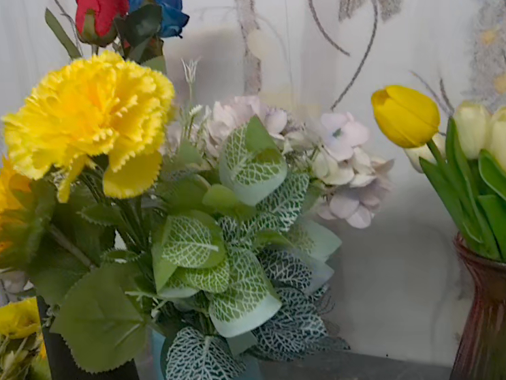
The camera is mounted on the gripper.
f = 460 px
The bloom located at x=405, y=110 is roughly 4 cm across.
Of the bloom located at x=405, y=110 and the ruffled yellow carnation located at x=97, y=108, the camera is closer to the ruffled yellow carnation.
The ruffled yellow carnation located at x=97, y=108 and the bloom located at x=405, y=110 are 21 cm apart.
